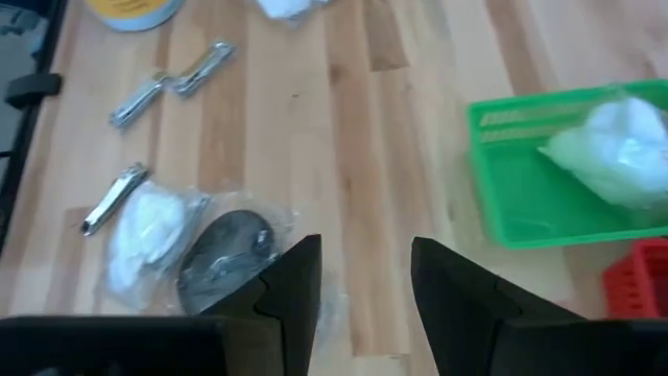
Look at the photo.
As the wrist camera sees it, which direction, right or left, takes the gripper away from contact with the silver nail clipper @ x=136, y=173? right
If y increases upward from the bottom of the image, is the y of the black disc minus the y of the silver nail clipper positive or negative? negative
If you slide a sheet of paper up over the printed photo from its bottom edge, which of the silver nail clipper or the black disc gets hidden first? the black disc
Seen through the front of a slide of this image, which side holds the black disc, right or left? left
